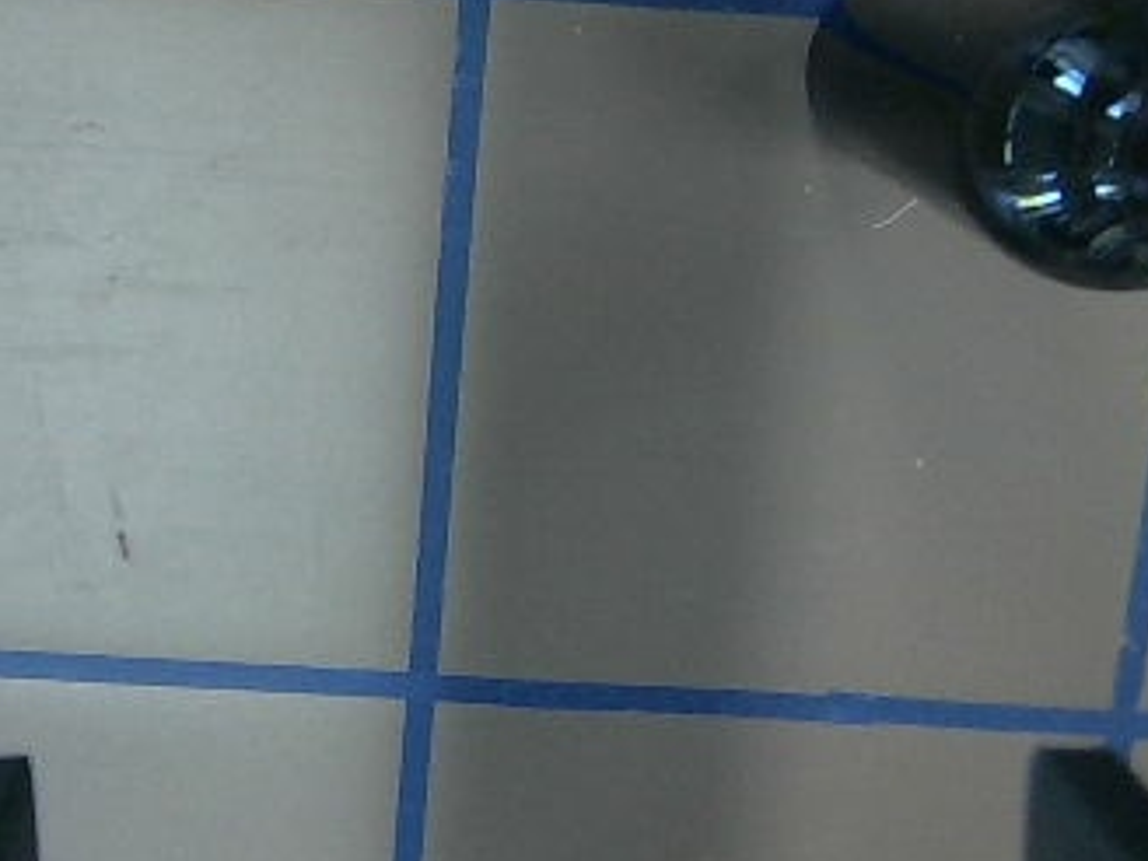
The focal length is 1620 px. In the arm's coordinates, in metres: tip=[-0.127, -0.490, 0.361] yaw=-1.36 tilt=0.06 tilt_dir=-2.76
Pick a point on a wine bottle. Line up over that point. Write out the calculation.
Wine bottle: pixel (1104, 117)
Spot straight below the gripper: (422, 204)
Offset right in the picture ≈ 0.142 m
Offset up in the picture ≈ 0.045 m
Picture right, in the arm's axes = (cos(yaw), sin(yaw)) = (cos(-1.36), sin(-1.36)) = (0.209, -0.978)
Picture up, in the arm's axes = (-sin(yaw), cos(yaw)) = (0.978, 0.209)
Move = offset right × picture right + offset up × picture up = 0.142 × (0.209, -0.978) + 0.045 × (0.978, 0.209) = (0.074, -0.129) m
Target = tip + move = (-0.127, -0.490) + (0.074, -0.129) = (-0.053, -0.619) m
Distance to move = √(0.074² + (-0.129)²) = 0.149 m
Lined up before moving (within 0.02 m)? 0.149 ≥ 0.02, so no
